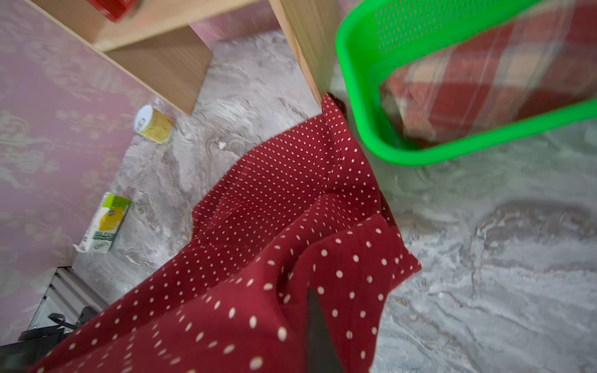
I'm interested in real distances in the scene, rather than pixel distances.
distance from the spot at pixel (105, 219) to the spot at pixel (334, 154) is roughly 57.1 cm
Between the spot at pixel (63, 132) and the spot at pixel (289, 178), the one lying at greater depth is the spot at pixel (63, 132).
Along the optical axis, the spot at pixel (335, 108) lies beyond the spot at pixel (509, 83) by 11.3 cm.
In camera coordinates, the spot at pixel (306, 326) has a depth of 7.5 cm.
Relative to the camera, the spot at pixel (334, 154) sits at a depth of 33.4 cm.
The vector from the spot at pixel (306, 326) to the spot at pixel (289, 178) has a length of 29.4 cm.
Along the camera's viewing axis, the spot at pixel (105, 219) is 50.9 cm out.
